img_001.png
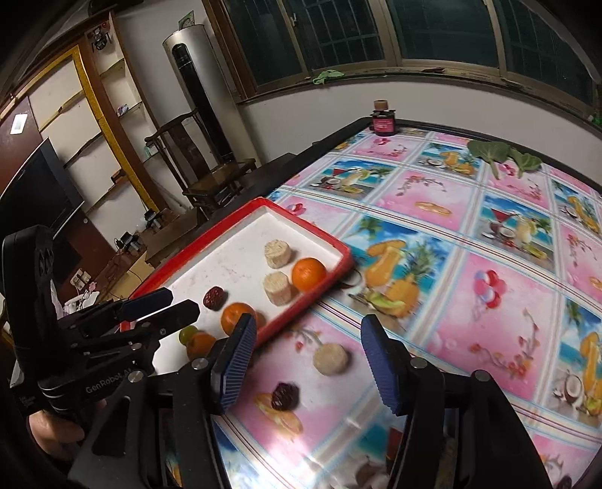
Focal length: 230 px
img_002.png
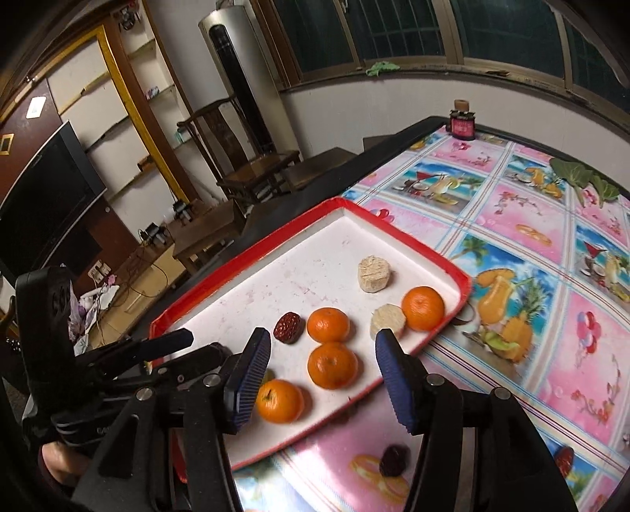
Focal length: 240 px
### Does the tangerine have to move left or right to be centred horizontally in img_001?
Right

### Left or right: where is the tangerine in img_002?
Right

